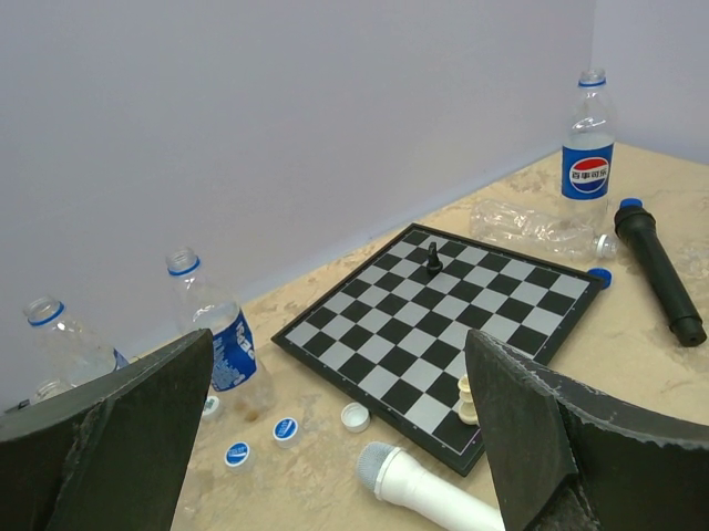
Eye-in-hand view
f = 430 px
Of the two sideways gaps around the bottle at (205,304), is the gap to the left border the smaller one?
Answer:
yes
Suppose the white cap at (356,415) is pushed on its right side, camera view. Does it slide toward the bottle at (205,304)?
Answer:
yes
